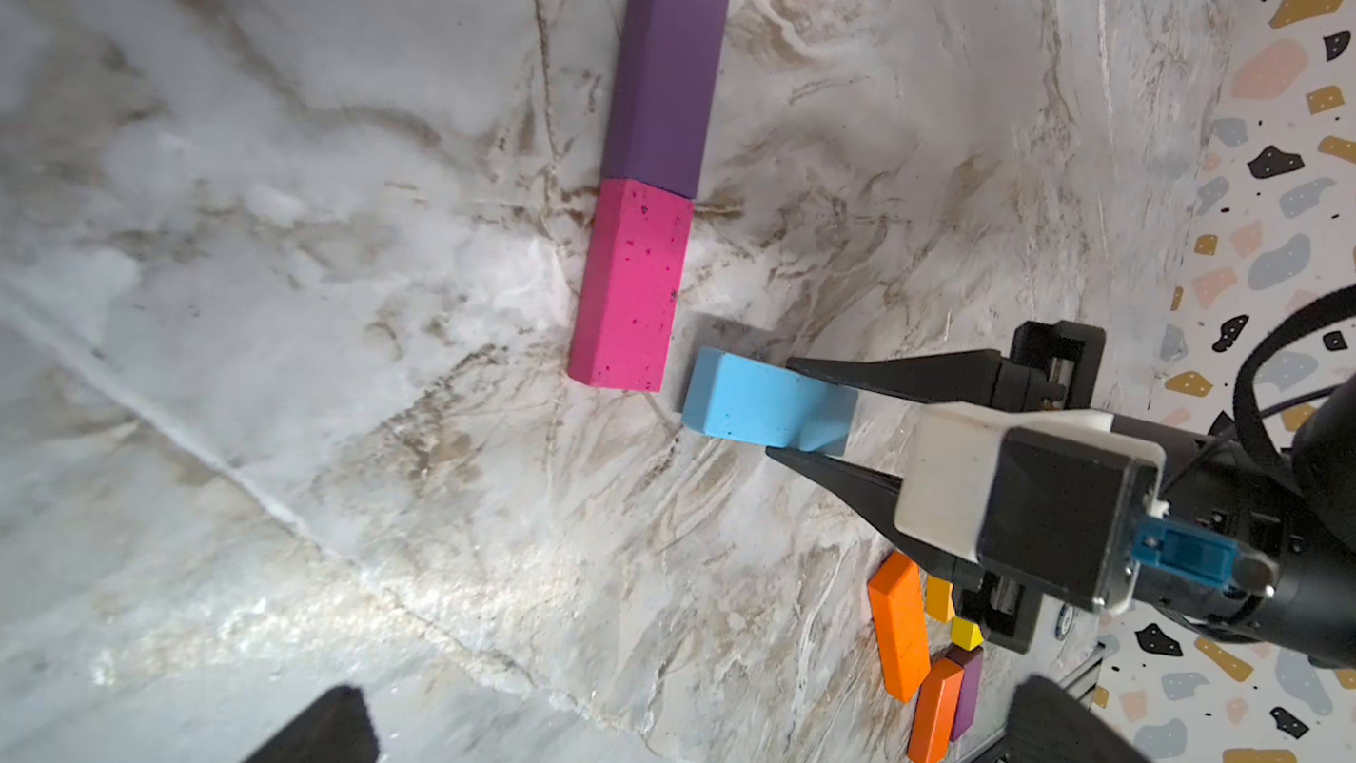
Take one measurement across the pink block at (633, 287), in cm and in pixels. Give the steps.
Actual span ≈ 3.1 cm
Edges: (584, 278), (677, 295)
Apparent span = √((677 - 584)² + (295 - 278)²) = 95 px
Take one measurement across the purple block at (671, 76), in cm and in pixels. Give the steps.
Actual span ≈ 3.2 cm
Edges: (616, 68), (715, 83)
Apparent span = √((715 - 616)² + (83 - 68)²) = 100 px
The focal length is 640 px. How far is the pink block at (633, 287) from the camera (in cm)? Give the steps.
Depth = focal length · actual span / apparent span = 640 · 3.1 / 95 = 20.9 cm
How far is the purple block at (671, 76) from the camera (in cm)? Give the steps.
Depth = focal length · actual span / apparent span = 640 · 3.2 / 100 = 20.5 cm
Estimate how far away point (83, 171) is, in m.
0.125
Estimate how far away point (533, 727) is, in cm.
22.1
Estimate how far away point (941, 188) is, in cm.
33.6
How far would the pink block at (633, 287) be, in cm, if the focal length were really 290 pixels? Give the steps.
Depth = focal length · actual span / apparent span = 290 · 3.1 / 95 = 9.5 cm
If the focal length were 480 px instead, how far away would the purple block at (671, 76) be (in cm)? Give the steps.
Depth = focal length · actual span / apparent span = 480 · 3.2 / 100 = 15.4 cm
